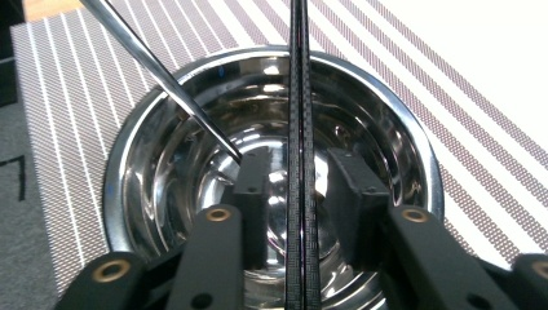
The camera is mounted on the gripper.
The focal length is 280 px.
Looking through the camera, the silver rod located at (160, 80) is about 13.0cm away.
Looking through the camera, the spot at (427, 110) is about 19.5cm away.
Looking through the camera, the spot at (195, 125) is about 14.5cm away.
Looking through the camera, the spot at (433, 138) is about 18.4cm away.
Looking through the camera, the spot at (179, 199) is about 14.1cm away.
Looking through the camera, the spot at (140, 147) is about 12.2cm away.
